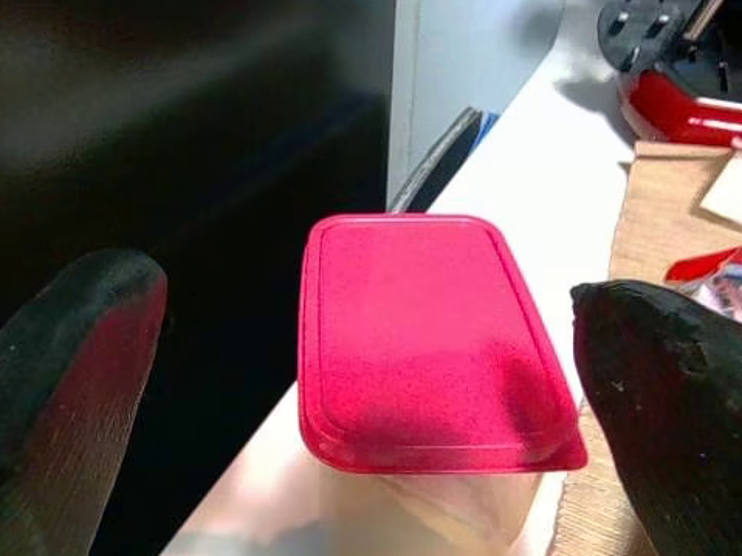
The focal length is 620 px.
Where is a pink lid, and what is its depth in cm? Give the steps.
Pixel: (431, 374)
Edge pixels: (299, 344), (550, 344)
Size in the image = 550 - 299 = 251 px
True size ≈ 6.0 cm
Distance = focal length · true size / size in the image = 620 · 6.0 / 251 = 14.8 cm
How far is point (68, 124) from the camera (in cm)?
26.4
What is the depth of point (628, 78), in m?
0.399
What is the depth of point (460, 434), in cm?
12.7
